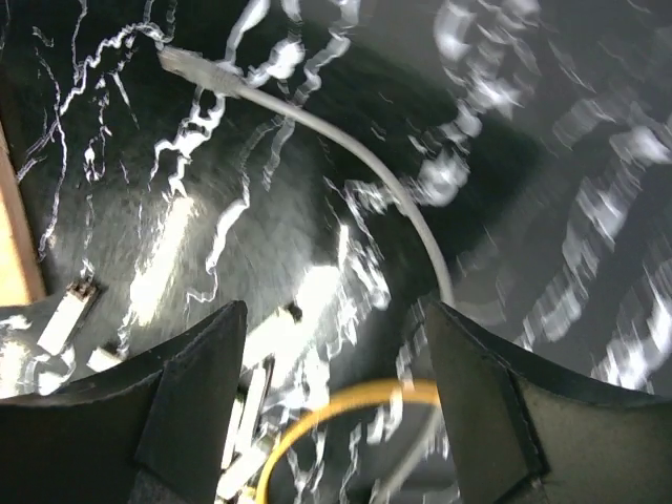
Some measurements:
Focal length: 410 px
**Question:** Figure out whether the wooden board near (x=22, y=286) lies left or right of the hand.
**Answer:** It's left for the wooden board near (x=22, y=286).

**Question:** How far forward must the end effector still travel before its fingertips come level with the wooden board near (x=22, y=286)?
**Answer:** Still 7.0 centimetres.

